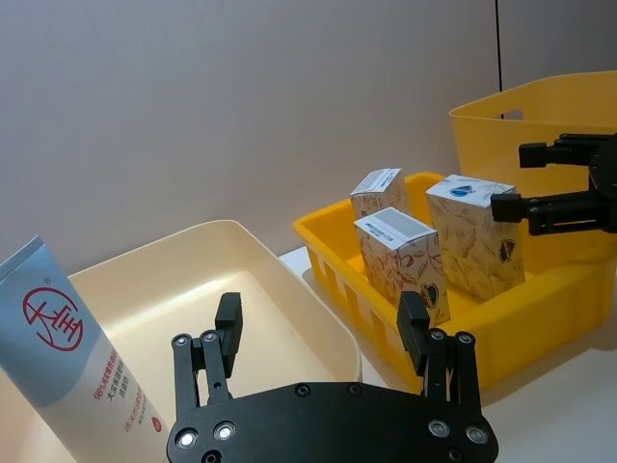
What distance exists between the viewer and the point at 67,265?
0.430 metres

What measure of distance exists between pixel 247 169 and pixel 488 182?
0.914 ft

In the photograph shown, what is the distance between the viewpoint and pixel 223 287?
18.38 inches

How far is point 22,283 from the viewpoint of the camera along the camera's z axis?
7.55 inches

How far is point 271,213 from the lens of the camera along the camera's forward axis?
49.9cm

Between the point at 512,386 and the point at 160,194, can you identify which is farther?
the point at 160,194

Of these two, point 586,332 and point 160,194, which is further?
point 160,194

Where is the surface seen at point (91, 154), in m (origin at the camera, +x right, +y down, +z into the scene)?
(-0.231, -0.084, 0.402)

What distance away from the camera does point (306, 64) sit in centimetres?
45.1

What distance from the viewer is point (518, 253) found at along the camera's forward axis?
0.304 metres

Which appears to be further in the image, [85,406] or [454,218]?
[454,218]

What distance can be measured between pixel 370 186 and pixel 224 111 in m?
0.198

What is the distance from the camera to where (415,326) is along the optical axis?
167 mm

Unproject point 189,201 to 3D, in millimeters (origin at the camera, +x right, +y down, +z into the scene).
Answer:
(-142, -39, 456)

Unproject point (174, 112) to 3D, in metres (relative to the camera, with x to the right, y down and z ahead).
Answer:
(-0.146, -0.134, 0.417)

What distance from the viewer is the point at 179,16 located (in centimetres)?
38.9

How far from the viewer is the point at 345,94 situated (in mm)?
482

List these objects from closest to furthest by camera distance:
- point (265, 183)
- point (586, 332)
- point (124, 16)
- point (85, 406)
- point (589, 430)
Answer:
1. point (85, 406)
2. point (589, 430)
3. point (586, 332)
4. point (124, 16)
5. point (265, 183)

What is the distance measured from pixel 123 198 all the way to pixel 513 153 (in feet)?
1.432

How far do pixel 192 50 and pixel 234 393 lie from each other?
345 mm

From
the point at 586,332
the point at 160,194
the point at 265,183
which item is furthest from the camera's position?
the point at 265,183

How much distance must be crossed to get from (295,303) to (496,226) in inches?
6.54

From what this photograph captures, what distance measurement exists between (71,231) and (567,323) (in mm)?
475
